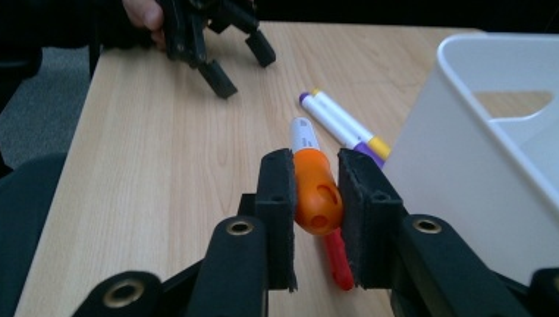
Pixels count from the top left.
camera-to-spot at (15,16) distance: 32.1 cm
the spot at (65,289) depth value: 20.1 cm
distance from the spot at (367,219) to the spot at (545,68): 20.1 cm
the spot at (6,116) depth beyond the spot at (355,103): 75.7 cm
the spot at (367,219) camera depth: 7.6 cm
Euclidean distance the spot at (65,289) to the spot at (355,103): 30.7 cm
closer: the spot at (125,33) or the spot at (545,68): the spot at (545,68)
